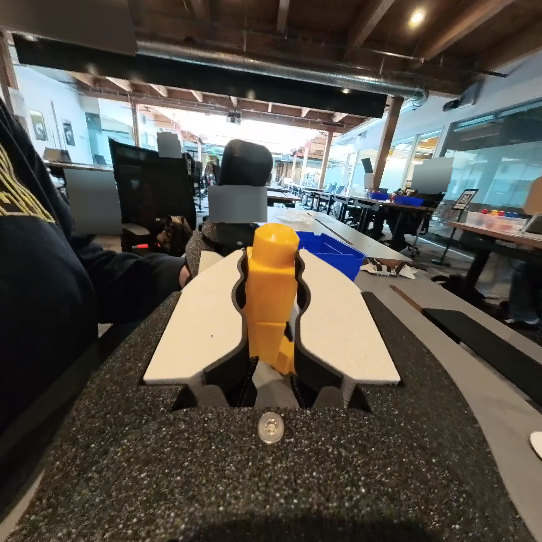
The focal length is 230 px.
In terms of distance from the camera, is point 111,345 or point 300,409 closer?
point 300,409

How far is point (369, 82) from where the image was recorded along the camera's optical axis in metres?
4.08

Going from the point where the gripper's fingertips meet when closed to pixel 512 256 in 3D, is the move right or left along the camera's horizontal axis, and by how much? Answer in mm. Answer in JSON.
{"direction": "right", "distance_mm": 1615}

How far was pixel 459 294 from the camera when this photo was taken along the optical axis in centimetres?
213.1

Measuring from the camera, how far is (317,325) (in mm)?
78

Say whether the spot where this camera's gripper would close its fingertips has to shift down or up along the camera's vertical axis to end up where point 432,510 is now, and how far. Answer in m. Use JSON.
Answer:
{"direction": "down", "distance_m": 0.050}

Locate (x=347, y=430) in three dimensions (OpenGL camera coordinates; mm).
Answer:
(16, -34, -48)

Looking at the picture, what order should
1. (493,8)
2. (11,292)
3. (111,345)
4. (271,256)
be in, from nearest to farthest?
1. (271,256)
2. (11,292)
3. (111,345)
4. (493,8)

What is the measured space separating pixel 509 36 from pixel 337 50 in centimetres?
260.9

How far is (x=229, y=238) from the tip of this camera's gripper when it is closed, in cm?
9.9

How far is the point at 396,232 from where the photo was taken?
3.18 m

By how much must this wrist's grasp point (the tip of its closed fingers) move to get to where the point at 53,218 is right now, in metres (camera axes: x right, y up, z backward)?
(-0.255, 0.051, -0.124)

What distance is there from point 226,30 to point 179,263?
202.30 inches

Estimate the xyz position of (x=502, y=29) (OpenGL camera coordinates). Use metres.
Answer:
(3.480, 3.633, -3.421)

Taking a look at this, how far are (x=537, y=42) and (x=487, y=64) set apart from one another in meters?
0.75

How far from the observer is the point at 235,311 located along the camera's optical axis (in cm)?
8.3

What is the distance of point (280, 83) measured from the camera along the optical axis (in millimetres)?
4450

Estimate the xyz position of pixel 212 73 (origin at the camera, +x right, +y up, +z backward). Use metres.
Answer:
(-1.105, 3.706, -4.268)

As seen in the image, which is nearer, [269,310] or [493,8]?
[269,310]

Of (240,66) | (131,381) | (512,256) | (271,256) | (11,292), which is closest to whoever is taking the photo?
(131,381)

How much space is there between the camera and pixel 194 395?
0.205ft

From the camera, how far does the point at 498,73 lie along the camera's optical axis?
3.85m

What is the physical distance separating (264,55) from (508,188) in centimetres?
458.1

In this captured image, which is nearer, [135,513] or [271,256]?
[135,513]

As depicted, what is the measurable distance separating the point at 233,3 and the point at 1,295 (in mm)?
5066

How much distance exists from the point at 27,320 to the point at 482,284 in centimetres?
302.9

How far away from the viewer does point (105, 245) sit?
253.4 cm
